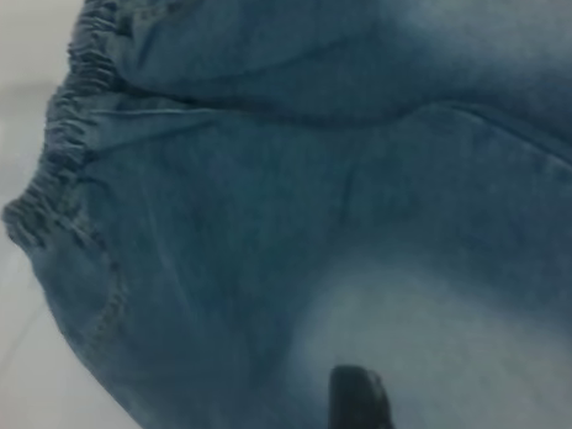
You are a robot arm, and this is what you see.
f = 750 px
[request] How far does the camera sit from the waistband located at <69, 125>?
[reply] Depth: 39.7 cm.
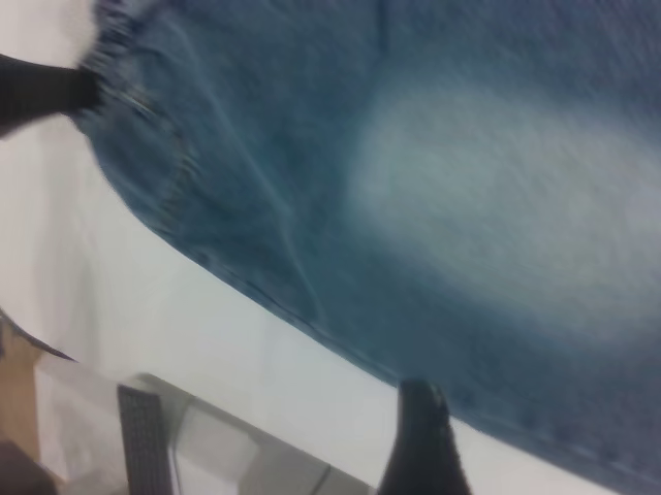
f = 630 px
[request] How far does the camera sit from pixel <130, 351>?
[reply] Depth: 42.4 cm.
